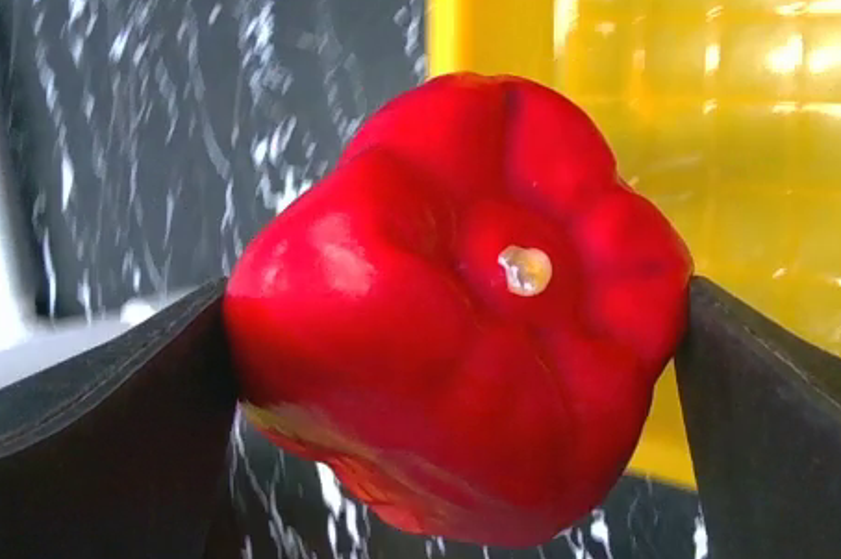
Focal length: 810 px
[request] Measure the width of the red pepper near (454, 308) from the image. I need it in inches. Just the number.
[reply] 2.5
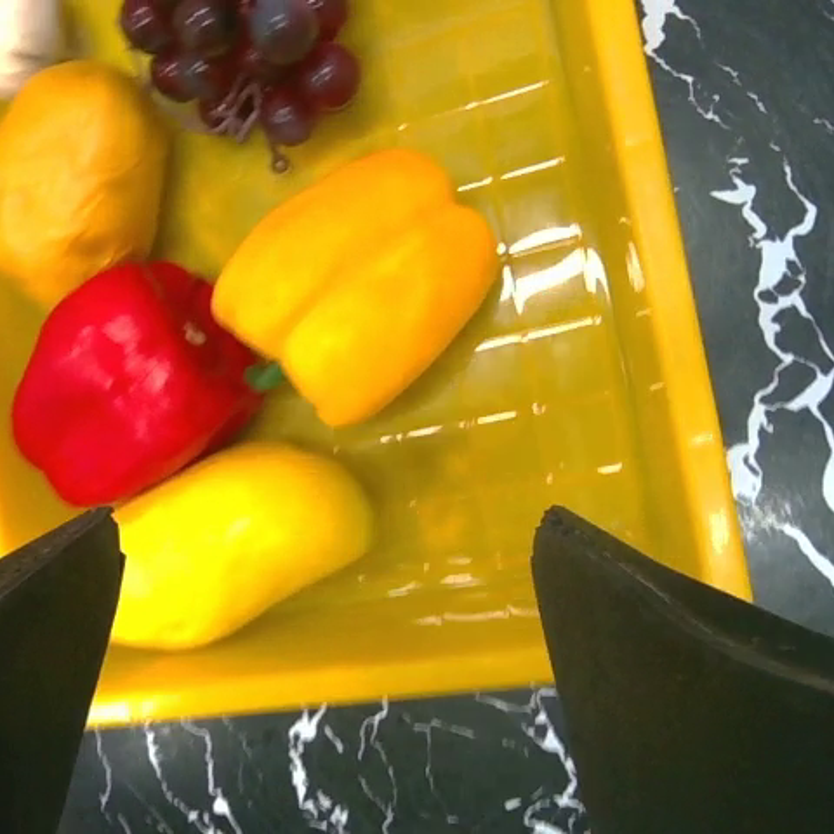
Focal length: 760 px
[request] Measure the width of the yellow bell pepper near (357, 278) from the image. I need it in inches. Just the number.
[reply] 2.9
